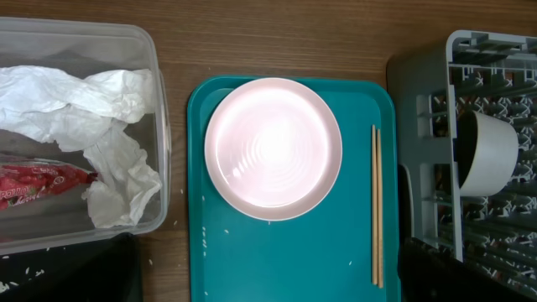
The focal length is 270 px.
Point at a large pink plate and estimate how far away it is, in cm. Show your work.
Location: (274, 148)
Opposite edges: (273, 78), (273, 220)
Size in pixels = 220 - 78 = 142 px
True size ≈ 18.8 cm
Distance = focal length · true size / size in pixels = 270 · 18.8 / 142 = 35.7 cm
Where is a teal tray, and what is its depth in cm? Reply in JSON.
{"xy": [297, 259], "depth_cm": 38.3}
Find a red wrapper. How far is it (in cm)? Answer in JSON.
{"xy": [36, 179], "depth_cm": 24.3}
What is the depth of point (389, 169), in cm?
41.5
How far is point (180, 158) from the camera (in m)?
0.350
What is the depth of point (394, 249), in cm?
41.3
